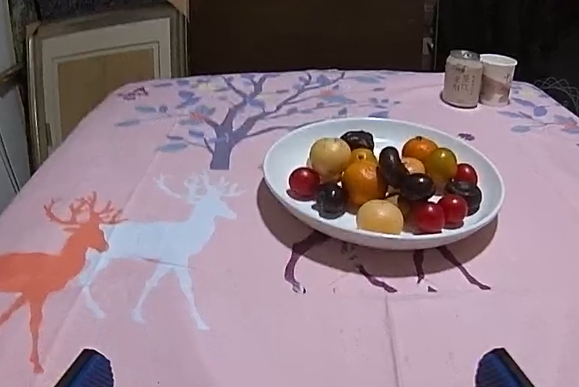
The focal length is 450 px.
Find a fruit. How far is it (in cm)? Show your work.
Position in the image: (378, 215)
Endpoints: (357, 212), (403, 219)
Size in the image = √((403 − 357)² + (219 − 212)²) = 47 px
Real size ≈ 4.1 cm
Distance = focal length × real size ÷ size in the image = 450 × 4.1 ÷ 47 = 39.3 cm
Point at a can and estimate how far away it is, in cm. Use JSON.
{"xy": [463, 67], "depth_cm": 67.4}
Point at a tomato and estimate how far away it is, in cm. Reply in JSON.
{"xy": [454, 208], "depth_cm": 40.9}
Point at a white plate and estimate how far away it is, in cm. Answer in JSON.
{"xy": [289, 152], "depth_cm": 51.3}
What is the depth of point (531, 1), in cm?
125.4
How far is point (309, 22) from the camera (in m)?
1.43
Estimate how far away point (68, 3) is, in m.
1.45
